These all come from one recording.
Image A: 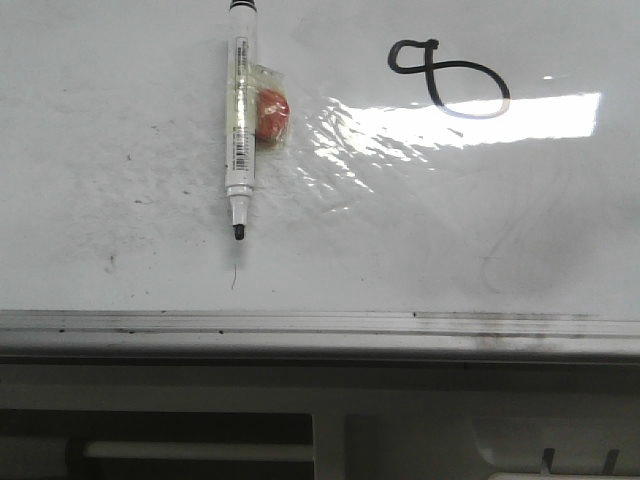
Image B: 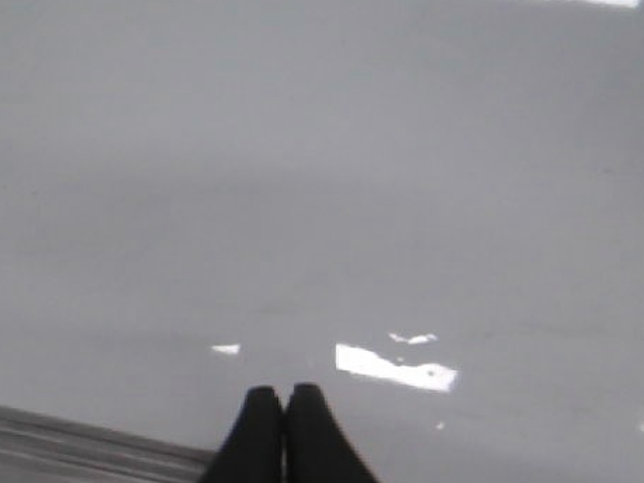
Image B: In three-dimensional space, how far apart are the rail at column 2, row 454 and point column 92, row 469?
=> 0.8 inches
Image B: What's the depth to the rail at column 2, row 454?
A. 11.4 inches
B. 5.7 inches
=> B.
